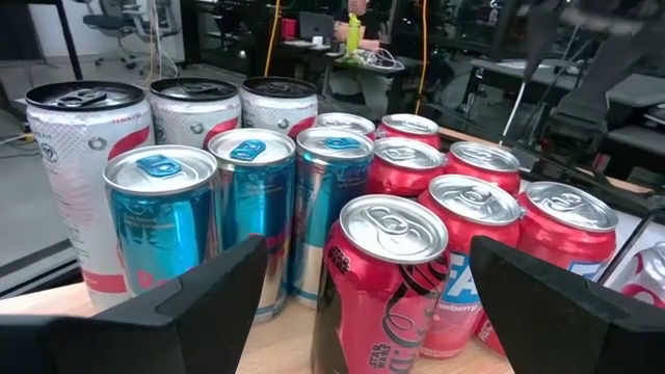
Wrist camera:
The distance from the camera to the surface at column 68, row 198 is 18.7 centimeters.
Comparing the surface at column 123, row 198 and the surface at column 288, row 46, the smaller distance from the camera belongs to the surface at column 123, row 198.
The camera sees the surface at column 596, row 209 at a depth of 21.1 centimeters.
